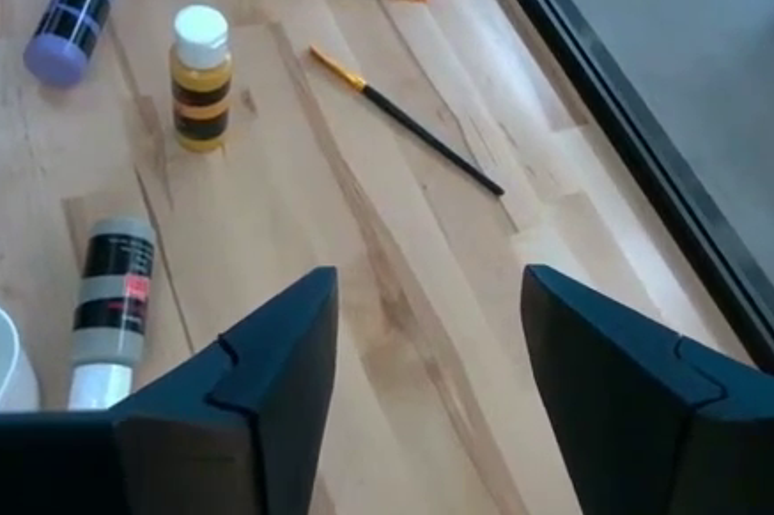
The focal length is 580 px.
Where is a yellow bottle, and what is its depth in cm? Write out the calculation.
Position in the image: (201, 52)
Endpoints: (172, 78), (231, 78)
Size in pixels = 231 − 172 = 59 px
True size ≈ 3.1 cm
Distance = focal length × true size ÷ size in pixels = 580 × 3.1 ÷ 59 = 30.5 cm
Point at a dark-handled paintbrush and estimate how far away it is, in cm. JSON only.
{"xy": [378, 98], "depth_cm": 42.9}
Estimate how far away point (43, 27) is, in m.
0.350
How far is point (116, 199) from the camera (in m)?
0.343
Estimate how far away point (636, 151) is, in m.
0.465
